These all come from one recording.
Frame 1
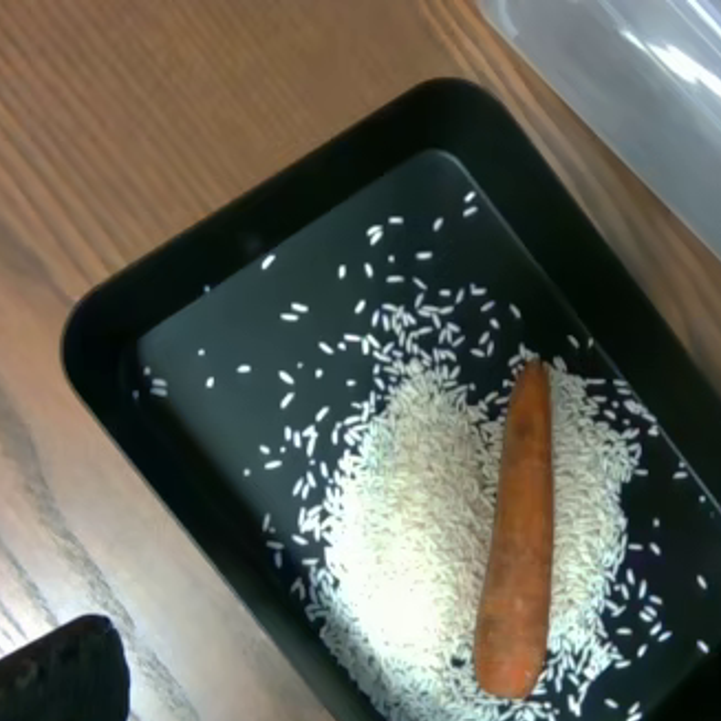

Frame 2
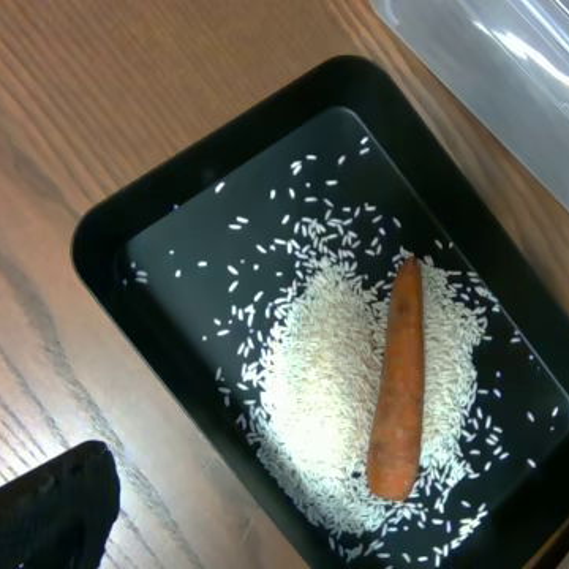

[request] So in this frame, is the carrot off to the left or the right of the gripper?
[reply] right
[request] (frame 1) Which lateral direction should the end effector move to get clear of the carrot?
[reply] left
